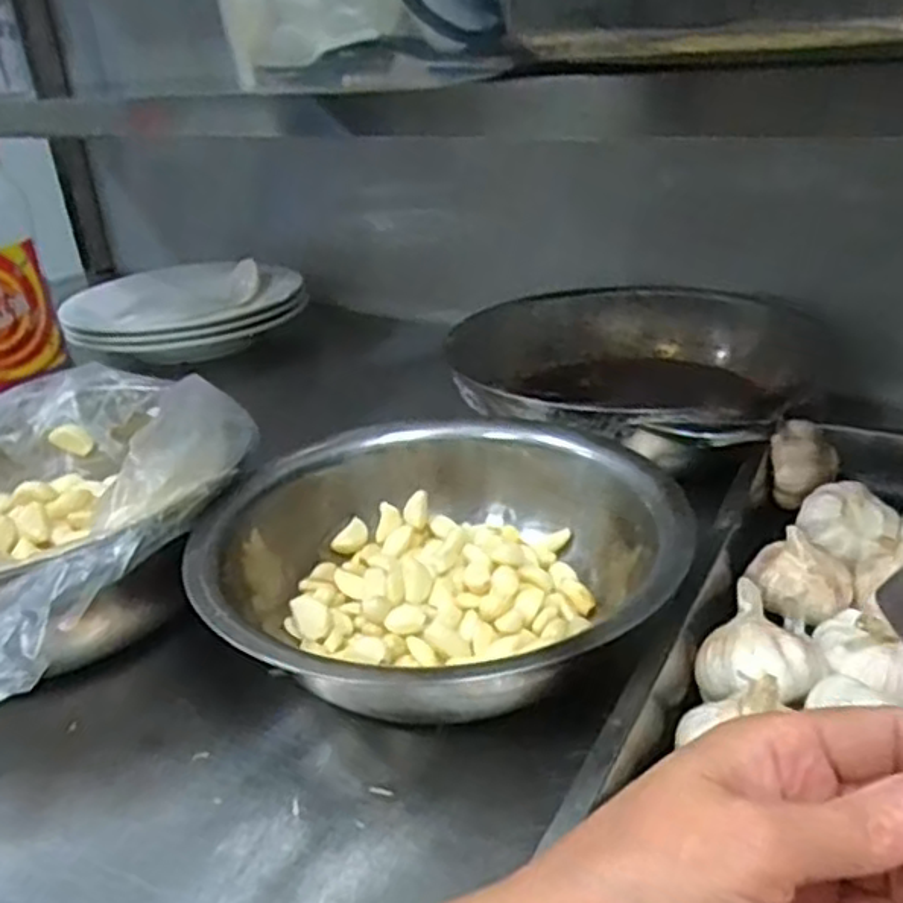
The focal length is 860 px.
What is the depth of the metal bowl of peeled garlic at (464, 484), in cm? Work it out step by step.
Endpoints: (181, 557), (694, 557)
Real size ≈ 30.6 cm
Size in the image = 694 - 181 = 513 px
Depth = focal length · real size / size in the image = 860 · 30.6 / 513 = 51.3 cm
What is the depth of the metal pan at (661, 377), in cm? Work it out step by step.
Endpoints: (450, 372), (831, 372)
Real size ≈ 32.7 cm
Size in the image = 831 - 450 = 381 px
Depth = focal length · real size / size in the image = 860 · 32.7 / 381 = 73.8 cm
